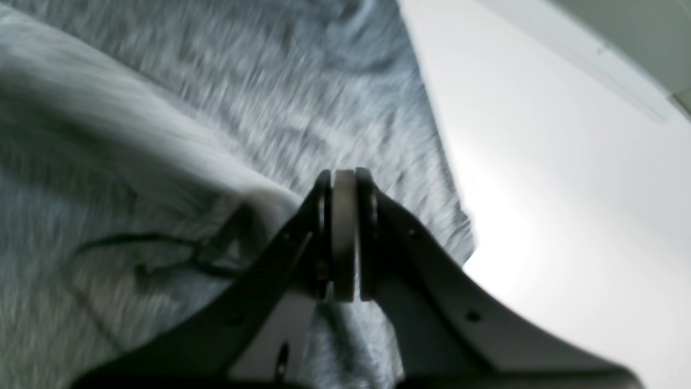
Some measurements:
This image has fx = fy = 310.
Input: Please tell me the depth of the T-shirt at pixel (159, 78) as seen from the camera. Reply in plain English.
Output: Approximately 7.3 in.
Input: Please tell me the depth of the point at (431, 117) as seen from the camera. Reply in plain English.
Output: Approximately 9.9 in.
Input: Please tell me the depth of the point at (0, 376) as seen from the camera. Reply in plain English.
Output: Approximately 5.3 in.
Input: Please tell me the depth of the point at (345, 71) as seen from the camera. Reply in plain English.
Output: Approximately 9.0 in.
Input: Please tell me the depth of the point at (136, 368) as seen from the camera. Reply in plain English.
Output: Approximately 1.8 in.
